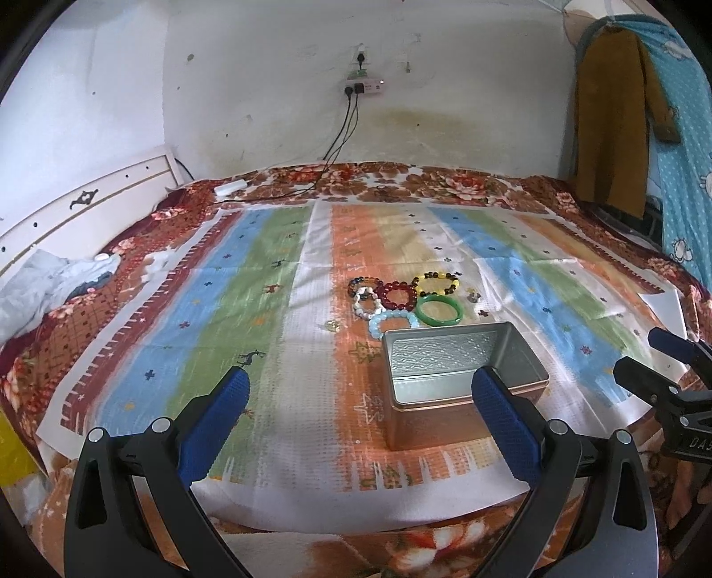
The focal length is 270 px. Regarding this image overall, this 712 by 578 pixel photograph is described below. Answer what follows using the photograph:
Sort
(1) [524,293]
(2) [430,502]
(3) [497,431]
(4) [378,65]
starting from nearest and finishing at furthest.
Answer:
(3) [497,431] → (2) [430,502] → (1) [524,293] → (4) [378,65]

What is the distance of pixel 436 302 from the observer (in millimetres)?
424

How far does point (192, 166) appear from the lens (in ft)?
3.478

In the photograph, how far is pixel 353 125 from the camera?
103.1 centimetres

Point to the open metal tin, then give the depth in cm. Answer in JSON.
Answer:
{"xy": [463, 378], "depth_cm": 27.9}

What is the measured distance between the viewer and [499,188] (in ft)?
3.342

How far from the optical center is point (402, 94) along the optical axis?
37.53 inches

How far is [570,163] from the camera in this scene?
1.078 m

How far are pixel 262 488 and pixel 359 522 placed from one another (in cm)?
8.4

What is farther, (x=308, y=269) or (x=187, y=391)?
(x=308, y=269)

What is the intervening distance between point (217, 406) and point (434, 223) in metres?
0.726

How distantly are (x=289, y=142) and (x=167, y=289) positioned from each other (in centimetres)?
91.3

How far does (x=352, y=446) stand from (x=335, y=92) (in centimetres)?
123.8

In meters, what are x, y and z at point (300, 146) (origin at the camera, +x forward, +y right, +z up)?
(1.071, -0.267, 0.652)

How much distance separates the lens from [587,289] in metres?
0.448

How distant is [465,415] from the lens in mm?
191

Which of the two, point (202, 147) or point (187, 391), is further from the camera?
point (202, 147)

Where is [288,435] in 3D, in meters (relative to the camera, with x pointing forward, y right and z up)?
(0.222, -0.067, -0.131)
